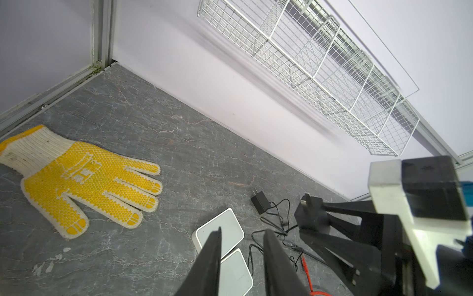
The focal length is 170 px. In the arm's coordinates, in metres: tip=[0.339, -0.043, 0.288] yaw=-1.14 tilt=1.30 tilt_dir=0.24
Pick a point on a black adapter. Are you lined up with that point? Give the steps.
Black adapter: at (260, 200)
Going straight down, the gripper lands at: (138, 292)
Error right in the picture ~ 0.235 m
Error up in the picture ~ 0.189 m
Picture right, in the arm's axes = (cos(yaw), sin(yaw)) = (cos(-1.14), sin(-1.14)) = (0.418, -0.909)
Picture up, in the arm's axes = (-sin(yaw), cos(yaw)) = (0.909, 0.418)
Move = error right * picture right + error up * picture up = 0.235 * (0.418, -0.909) + 0.189 * (0.909, 0.418) = (0.270, -0.135) m
Target = tip + move = (0.339, -0.043) + (0.270, -0.135) = (0.609, -0.178) m
Distance to move = sqrt(0.270**2 + (-0.135)**2) = 0.302 m
Lined up (within 0.02 m)? 0.302 >= 0.02, so no
